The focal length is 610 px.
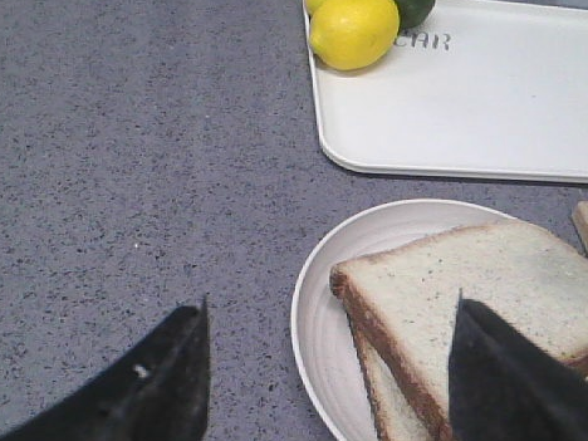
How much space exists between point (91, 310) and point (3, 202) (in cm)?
10.0

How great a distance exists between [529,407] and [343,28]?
442 mm

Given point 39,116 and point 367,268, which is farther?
point 39,116

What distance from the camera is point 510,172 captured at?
0.449m

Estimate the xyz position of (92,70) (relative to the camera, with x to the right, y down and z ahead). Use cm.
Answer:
(-15.7, -11.7, 48.8)

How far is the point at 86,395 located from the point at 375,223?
0.316 metres

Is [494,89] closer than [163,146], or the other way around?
[163,146]

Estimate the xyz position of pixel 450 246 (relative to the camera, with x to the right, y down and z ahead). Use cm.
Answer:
(9.0, 1.5, 35.1)

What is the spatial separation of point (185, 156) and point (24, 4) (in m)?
0.232

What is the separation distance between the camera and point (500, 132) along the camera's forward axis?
0.497 metres

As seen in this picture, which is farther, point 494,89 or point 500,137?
point 494,89

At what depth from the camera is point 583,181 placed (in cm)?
46.1

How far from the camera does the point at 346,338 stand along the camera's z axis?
13.81 inches

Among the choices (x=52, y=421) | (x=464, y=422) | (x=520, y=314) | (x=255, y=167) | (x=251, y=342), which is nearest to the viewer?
(x=52, y=421)

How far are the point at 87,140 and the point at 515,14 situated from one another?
452mm

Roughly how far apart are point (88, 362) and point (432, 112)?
32.5 cm

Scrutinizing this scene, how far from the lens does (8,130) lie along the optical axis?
43.3 centimetres

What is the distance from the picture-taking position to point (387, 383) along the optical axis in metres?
0.317

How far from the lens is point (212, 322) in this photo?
1.149ft

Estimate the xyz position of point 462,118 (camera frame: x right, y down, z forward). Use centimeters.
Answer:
(14.0, -8.4, 50.2)

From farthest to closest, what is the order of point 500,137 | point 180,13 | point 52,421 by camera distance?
point 180,13
point 500,137
point 52,421

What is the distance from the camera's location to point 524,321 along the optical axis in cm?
31.6

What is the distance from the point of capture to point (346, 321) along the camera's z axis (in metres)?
0.358
